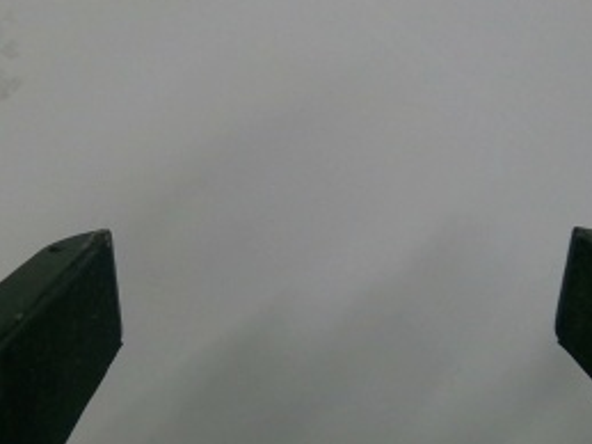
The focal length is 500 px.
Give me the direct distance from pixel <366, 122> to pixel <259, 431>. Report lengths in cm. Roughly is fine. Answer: About 10 cm
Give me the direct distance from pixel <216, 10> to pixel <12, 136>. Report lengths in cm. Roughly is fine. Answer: About 9 cm
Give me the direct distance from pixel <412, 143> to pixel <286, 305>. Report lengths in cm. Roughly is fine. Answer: About 6 cm
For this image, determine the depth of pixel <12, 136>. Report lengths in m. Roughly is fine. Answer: About 0.17 m
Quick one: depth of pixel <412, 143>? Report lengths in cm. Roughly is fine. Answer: About 15 cm
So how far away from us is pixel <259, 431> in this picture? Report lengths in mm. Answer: About 118 mm
